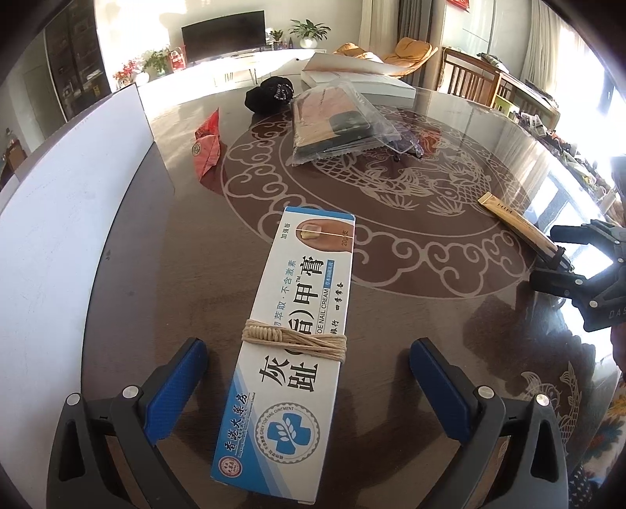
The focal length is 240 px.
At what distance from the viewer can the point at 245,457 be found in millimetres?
67

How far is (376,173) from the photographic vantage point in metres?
0.197

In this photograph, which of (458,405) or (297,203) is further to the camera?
(297,203)

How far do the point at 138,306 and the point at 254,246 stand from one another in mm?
90

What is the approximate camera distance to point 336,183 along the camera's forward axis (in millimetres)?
188

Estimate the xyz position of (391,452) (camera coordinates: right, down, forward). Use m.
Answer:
(0.042, 0.088, 0.089)

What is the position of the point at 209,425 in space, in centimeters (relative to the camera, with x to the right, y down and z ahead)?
(-4.9, 7.7, 9.7)

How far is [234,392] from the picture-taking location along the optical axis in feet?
0.268

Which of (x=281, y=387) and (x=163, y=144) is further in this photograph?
(x=163, y=144)

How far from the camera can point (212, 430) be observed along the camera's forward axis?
0.096 m

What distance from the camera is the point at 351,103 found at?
207mm

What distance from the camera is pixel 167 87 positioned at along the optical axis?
5.680ft

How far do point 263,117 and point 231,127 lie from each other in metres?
0.046

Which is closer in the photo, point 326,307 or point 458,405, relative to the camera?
point 458,405

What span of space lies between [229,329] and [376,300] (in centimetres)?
8.4

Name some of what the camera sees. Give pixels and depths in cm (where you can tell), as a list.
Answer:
- black pouch (270, 94): 24.6 cm
- white box (360, 78): 33.8 cm
- white board (71, 188)
- red packet (207, 145): 18.7 cm
- clear plastic bag (337, 125)
- tube (517, 223)

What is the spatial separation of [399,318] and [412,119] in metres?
0.319

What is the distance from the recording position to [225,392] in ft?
0.350
